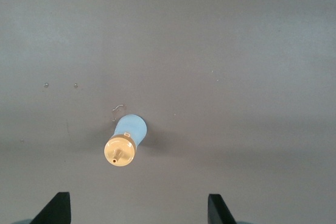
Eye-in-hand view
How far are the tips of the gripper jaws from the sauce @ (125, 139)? Around 242 millimeters to the sauce @ (125, 139).
